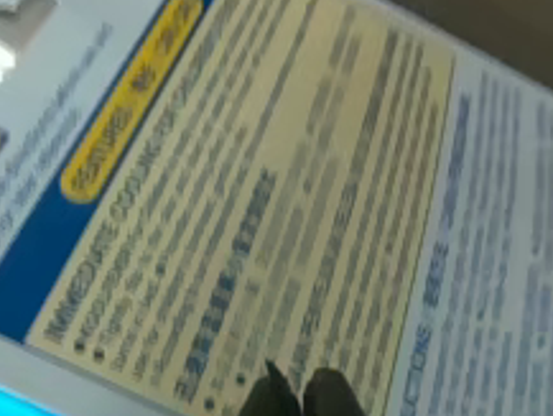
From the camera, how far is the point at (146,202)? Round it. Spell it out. twelve centimetres
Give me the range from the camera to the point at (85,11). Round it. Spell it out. thirteen centimetres
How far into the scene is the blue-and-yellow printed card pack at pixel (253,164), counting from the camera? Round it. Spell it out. thirteen centimetres
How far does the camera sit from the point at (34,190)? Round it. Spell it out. twelve centimetres
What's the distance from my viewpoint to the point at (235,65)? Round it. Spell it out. fourteen centimetres
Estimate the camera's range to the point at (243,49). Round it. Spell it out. fourteen centimetres
